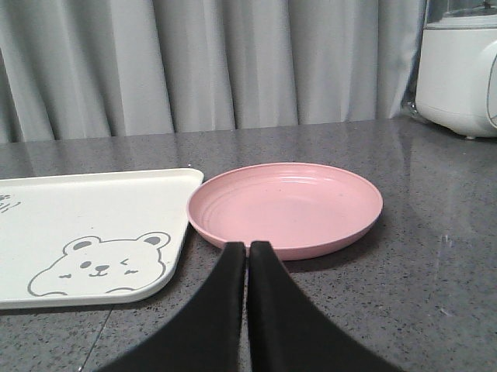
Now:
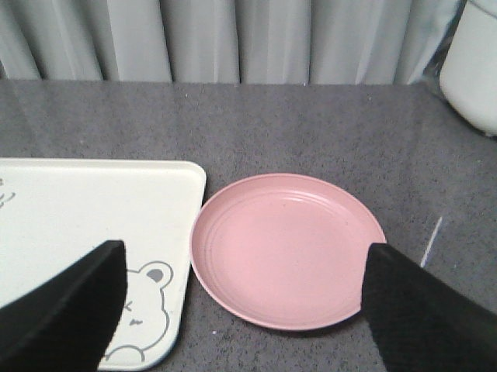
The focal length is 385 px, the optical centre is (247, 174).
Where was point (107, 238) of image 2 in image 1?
[106, 221]
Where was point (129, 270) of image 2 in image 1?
[126, 239]
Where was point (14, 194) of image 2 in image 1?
[19, 202]
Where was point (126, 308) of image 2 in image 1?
[121, 264]
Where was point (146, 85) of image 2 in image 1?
[150, 136]
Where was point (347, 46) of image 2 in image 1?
[328, 88]
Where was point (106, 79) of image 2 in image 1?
[114, 135]
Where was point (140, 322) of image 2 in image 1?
[136, 271]
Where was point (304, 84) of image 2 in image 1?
[294, 125]
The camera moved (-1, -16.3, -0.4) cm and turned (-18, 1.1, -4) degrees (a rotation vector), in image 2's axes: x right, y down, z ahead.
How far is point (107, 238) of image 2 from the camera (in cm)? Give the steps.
Same point in image 1: (106, 221)
Lens distortion: small
Without the rotation = (106, 221) rotated by (18, -1.1, 4) degrees = (97, 88)
Parallax in y = 88 - 238 = -150 px
Pixels from centre = 88 - 174 = -86 px
Depth = (focal length * move down - pixels from centre * move ahead) / parallax = (385 * (-16.3) - (-86) * (-0.4)) / (-150) = (-6275.5 - 34.4) / (-150) = -6309.9 / (-150) = 42.1 cm
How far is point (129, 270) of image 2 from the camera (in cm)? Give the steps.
Same point in image 1: (126, 239)
Lens distortion: small
Without the rotation = (126, 239) rotated by (18, -1.1, 4) degrees = (118, 108)
Parallax in y = 108 - 270 = -162 px
Pixels from centre = 108 - 174 = -66 px
Depth = (focal length * move down - pixels from centre * move ahead) / parallax = (385 * (-16.3) - (-66) * (-0.4)) / (-162) = (-6275.5 - 26.4) / (-162) = -6301.9 / (-162) = 38.9 cm
